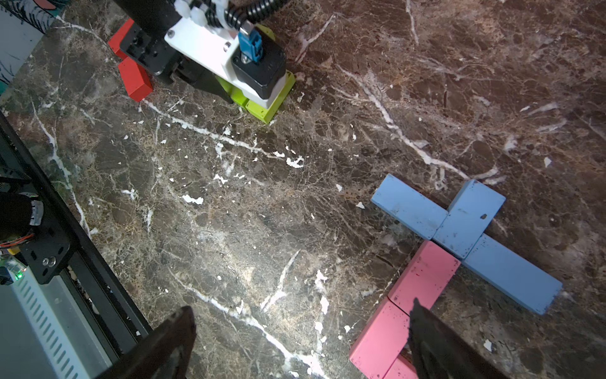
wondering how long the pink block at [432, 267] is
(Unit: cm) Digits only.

6.0

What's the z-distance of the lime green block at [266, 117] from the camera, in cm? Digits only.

24.7

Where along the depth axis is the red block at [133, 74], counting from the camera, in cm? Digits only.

30.6

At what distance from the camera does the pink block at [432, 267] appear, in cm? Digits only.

18.3

